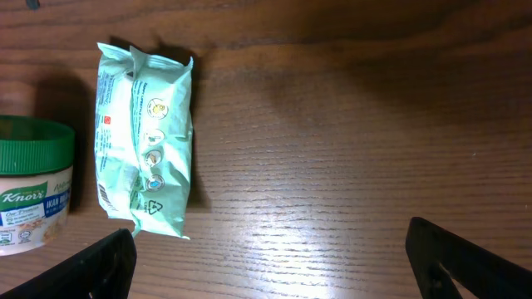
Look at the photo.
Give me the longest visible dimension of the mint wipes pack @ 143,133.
12.0 centimeters

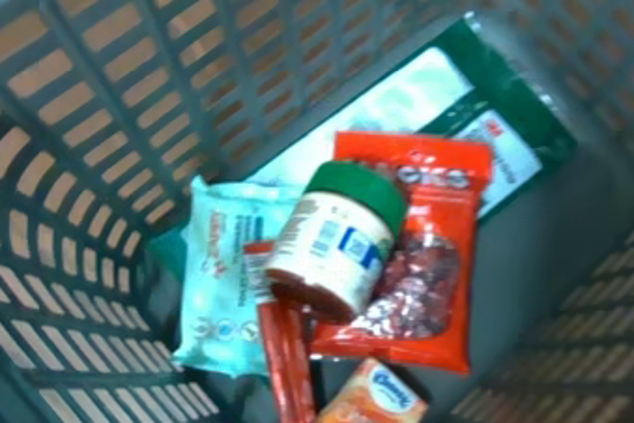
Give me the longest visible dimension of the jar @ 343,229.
9.2 centimeters

